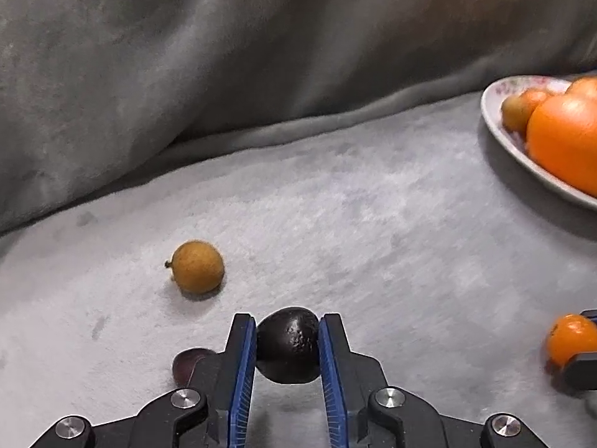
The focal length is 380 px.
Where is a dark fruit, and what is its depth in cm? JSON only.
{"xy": [289, 344], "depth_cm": 11.6}
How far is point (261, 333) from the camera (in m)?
0.122
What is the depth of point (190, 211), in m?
0.233
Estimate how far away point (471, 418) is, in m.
0.128
